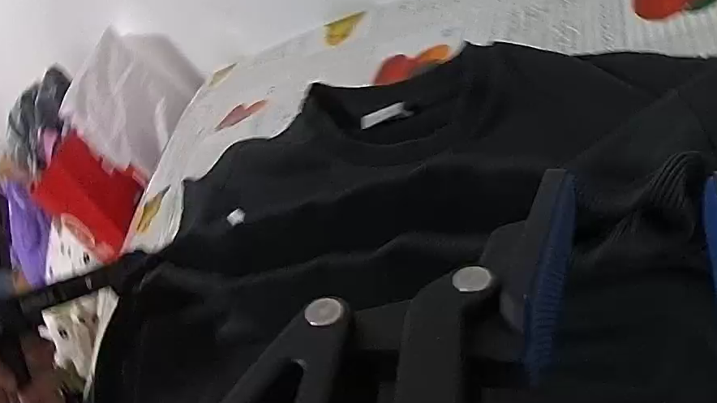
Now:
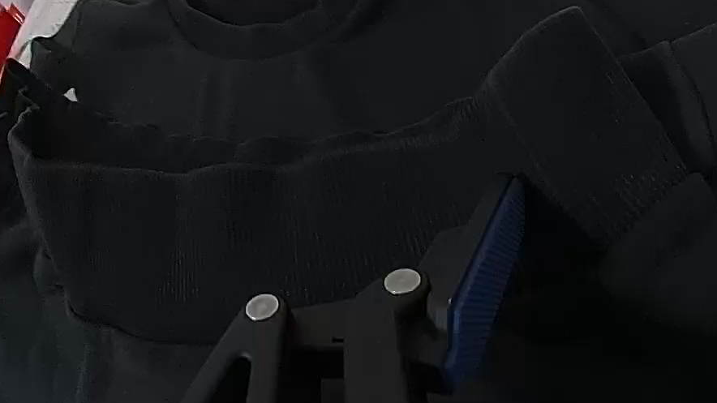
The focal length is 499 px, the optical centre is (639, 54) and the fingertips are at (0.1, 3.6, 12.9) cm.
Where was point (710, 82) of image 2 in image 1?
[701, 105]
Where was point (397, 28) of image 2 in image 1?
[512, 122]
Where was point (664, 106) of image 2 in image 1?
[677, 122]
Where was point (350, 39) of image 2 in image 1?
[482, 134]
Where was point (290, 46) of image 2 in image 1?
[434, 151]
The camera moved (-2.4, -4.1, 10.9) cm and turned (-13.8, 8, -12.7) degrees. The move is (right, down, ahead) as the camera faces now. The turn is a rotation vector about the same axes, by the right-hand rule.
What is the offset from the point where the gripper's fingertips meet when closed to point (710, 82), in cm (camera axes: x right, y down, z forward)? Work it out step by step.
Match in image 1: (701, 105)
Lens distortion: small
With the camera's turn undone = (701, 105) rotated by (13.8, -8, 12.7) degrees = (632, -10)
Disparity in y = -10 − 82 = -92 px
Pixels from centre = -10 − 54 = -64 px
Depth = (focal length × move down − pixels from centre × move ahead) / disparity = (499 × (-4.1) − (-64) × 10.9) / (-92) = (-2045.9 − (-697.6)) / (-92) = -1348.3 / (-92) = 14.7 cm
Right of the camera = (x − centre x) × depth / focal length = (710 − 639) × 14.7 / 499 = 2.1 cm
Down from the camera = (y − centre y) × depth / focal length = (82 − 54) × 14.7 / 499 = 0.8 cm
From the fingertips = (right, down, depth) − fingertips = (2.1, 0.8, 14.7) − (0.1, 3.6, 12.9) = (2.0, -2.8, 1.8) cm
Would the fingertips close on that exact spot? no
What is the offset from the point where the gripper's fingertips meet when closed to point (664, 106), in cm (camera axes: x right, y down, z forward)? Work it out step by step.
Match in image 1: (677, 122)
Lens distortion: small
With the camera's turn undone = (677, 122) rotated by (13.8, -8, 12.7) degrees = (605, 1)
Disparity in y = 1 − 106 = -105 px
Pixels from centre = 1 − 54 = -53 px
Depth = (focal length × move down − pixels from centre × move ahead) / disparity = (499 × (-4.1) − (-53) × 10.9) / (-105) = (-2045.9 − (-577.7)) / (-105) = -1468.2 / (-105) = 14.0 cm
Right of the camera = (x − centre x) × depth / focal length = (664 − 639) × 14.0 / 499 = 0.7 cm
Down from the camera = (y − centre y) × depth / focal length = (106 − 54) × 14.0 / 499 = 1.5 cm
From the fingertips = (right, down, depth) − fingertips = (0.7, 1.5, 14.0) − (0.1, 3.6, 12.9) = (0.6, -2.1, 1.1) cm
Would the fingertips close on that exact spot? no
